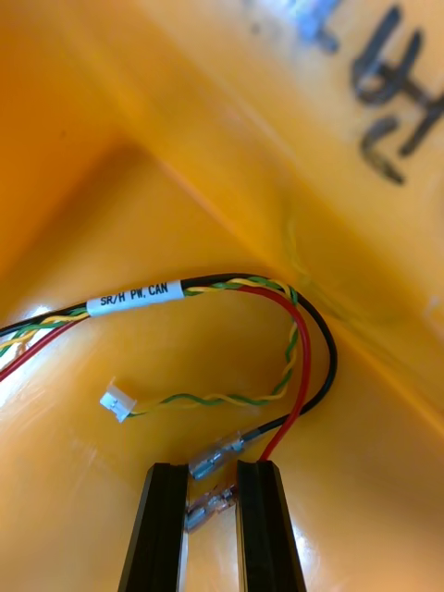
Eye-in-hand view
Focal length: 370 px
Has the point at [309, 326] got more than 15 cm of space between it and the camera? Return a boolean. false
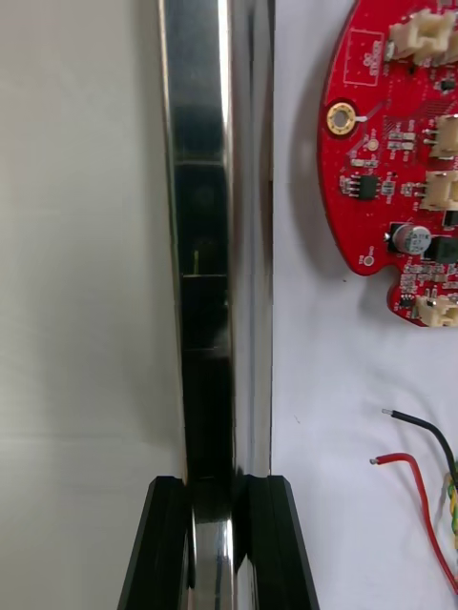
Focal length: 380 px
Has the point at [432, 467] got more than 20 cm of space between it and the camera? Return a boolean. false
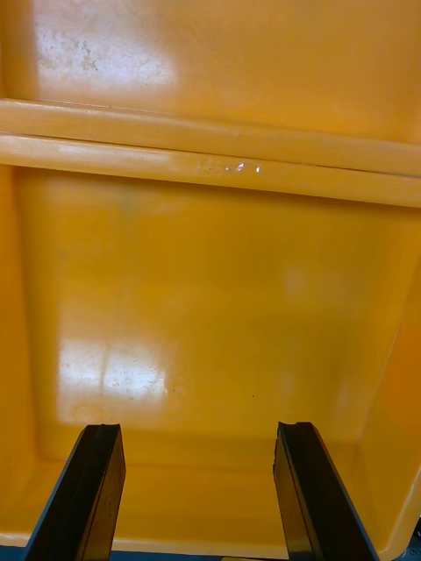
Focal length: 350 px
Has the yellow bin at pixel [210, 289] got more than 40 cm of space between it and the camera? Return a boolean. false
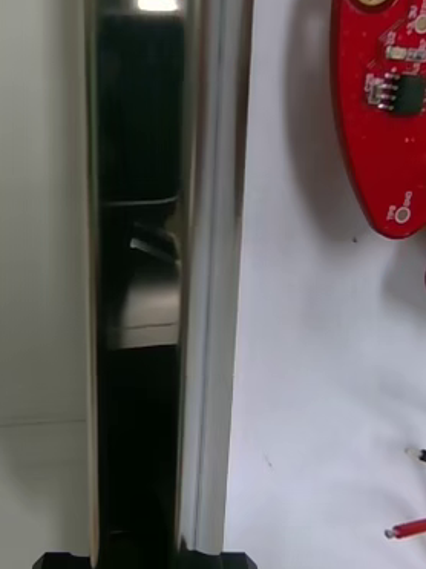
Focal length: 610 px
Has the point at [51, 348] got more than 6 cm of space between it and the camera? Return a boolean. true
